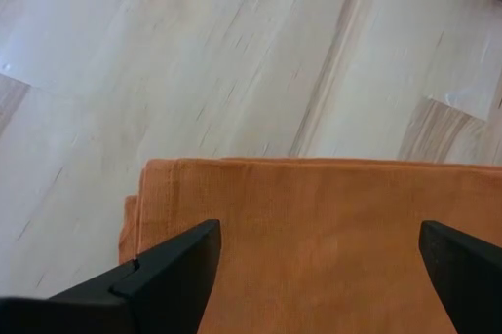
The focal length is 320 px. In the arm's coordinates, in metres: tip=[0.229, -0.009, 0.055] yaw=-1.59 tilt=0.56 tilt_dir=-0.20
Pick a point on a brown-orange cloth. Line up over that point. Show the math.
Brown-orange cloth: pixel (349, 224)
Spot straight below the gripper: (302, 235)
Offset right in the picture ≈ 0.024 m
Offset up in the picture ≈ 0.005 m
Picture right, in the arm's axes = (cos(yaw), sin(yaw)) = (cos(-1.59), sin(-1.59)) = (-0.019, -1.000)
Picture up, in the arm's axes = (-sin(yaw), cos(yaw)) = (1.000, -0.019)
Move = offset right × picture right + offset up × picture up = 0.024 × (-0.019, -1.000) + 0.005 × (1.000, -0.019) = (0.005, -0.024) m
Target = tip + move = (0.229, -0.009) + (0.005, -0.024) = (0.234, -0.033) m
Length of the move = √(0.005² + (-0.024)²) = 0.025 m
Lined up before moving (within 0.02 m)? 0.025 ≥ 0.02, so no
